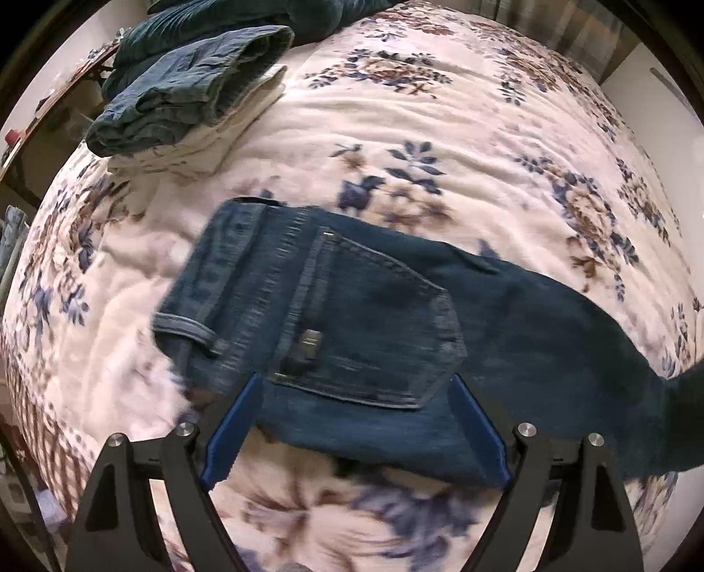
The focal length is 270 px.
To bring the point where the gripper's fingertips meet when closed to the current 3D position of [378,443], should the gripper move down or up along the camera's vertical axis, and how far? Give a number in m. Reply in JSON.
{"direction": "down", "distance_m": 0.059}

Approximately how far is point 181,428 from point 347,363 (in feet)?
0.38

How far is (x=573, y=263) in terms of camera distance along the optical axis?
219mm

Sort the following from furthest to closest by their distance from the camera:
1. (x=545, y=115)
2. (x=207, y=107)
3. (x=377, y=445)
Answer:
(x=545, y=115), (x=207, y=107), (x=377, y=445)

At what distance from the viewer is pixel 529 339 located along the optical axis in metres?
0.18

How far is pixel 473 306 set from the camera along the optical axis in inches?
7.59

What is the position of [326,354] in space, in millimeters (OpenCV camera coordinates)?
(-15, 37, 172)

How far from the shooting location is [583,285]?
211mm

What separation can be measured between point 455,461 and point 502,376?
0.231 feet

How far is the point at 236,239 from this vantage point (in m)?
0.19

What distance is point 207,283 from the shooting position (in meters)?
0.17

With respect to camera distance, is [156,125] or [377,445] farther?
[156,125]

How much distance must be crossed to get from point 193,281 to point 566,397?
1.015 feet

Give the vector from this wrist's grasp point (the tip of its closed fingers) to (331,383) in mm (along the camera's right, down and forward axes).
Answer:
(-12, 21, 37)

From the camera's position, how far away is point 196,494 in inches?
1.76

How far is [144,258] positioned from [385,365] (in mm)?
229

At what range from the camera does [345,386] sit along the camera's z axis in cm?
16.8

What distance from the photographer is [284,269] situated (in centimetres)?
18.4

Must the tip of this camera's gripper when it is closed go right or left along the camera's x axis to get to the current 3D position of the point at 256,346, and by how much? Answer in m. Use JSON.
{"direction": "left", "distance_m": 0.060}

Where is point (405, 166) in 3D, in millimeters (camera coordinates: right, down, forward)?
(55, -127, 247)

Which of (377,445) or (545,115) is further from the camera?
(545,115)

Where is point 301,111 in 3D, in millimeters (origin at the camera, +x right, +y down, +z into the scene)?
(-60, -226, 276)

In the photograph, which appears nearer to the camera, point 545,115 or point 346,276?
point 346,276

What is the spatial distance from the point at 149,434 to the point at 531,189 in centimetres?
44.2

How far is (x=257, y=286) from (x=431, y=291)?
12.3cm

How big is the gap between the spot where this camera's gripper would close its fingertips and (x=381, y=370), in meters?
0.05

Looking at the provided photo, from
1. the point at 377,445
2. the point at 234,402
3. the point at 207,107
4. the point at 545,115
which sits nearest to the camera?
the point at 234,402
